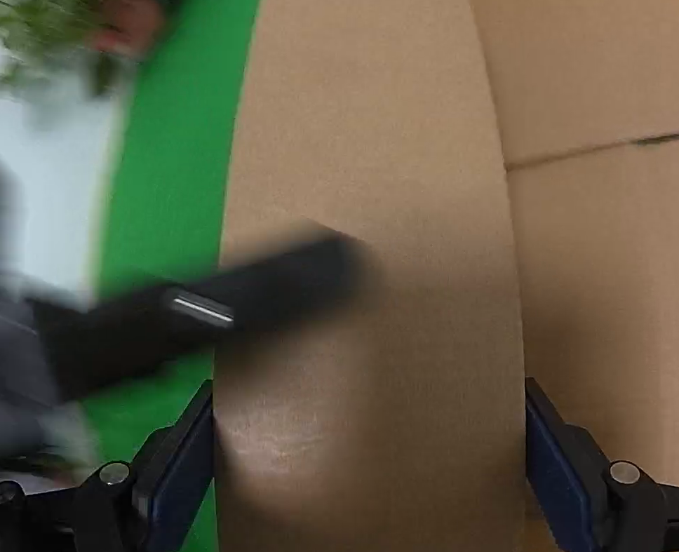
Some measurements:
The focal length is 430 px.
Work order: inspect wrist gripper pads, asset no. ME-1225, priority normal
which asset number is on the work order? The asset number is ME-1225.
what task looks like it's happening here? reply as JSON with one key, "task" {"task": "handling cardboard with a gripper"}
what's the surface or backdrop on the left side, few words bright green surface, pale area beyond
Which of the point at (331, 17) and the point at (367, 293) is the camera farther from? The point at (331, 17).
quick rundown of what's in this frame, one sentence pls Two gripper jaws sit either side of a long piece of brown cardboard, with more cardboard on the right, a blurred black arm-like object coming in from the left and some greenery in the top-left corner.
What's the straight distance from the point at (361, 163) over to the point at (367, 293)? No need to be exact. 4 centimetres.
